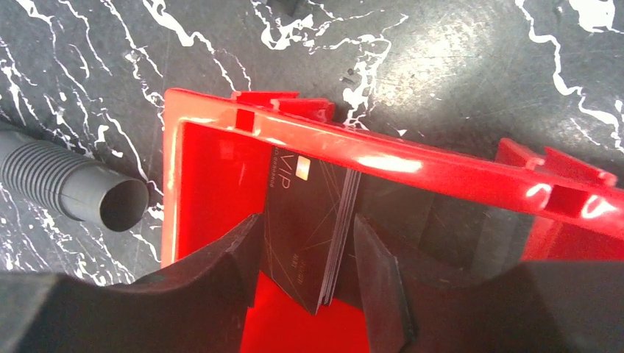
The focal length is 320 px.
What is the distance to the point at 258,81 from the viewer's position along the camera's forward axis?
0.183 metres

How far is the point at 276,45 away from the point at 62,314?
0.544 feet

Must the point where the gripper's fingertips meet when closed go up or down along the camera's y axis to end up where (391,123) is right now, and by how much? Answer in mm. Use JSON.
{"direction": "up", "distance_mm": 47}

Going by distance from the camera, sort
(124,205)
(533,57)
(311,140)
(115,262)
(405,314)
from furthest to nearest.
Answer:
1. (115,262)
2. (124,205)
3. (533,57)
4. (311,140)
5. (405,314)

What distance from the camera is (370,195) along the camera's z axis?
173 mm

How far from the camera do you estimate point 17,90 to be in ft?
0.896

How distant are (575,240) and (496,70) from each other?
0.246ft

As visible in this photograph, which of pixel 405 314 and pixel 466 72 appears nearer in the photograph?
pixel 405 314

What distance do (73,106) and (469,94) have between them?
11.12 inches

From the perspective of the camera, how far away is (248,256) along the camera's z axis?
0.111 m

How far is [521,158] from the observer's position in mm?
106

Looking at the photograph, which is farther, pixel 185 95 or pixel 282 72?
pixel 282 72

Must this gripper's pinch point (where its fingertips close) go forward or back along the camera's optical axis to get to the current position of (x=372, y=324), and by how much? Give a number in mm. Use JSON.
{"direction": "back", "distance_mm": 45}

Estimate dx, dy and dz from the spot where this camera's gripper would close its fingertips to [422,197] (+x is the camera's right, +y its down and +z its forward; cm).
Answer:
(5.8, -1.0, 1.4)

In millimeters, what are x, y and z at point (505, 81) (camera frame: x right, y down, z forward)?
(84, -43, 138)

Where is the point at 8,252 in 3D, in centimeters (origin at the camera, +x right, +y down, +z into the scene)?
(-33.6, 8.0, 34.8)

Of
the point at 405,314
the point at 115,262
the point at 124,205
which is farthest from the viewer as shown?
the point at 115,262

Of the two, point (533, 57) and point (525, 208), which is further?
point (533, 57)

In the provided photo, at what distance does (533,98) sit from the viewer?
0.136 metres

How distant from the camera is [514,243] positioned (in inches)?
5.98

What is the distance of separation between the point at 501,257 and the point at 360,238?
0.267 ft

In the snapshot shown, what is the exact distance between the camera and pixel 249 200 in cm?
16.4

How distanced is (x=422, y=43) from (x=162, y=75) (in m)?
0.162

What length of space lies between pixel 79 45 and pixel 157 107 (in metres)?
0.084

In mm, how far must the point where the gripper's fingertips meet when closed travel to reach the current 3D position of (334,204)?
21

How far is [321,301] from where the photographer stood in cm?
18.2

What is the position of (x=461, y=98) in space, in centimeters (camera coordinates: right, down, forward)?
(6.9, -3.7, 14.6)
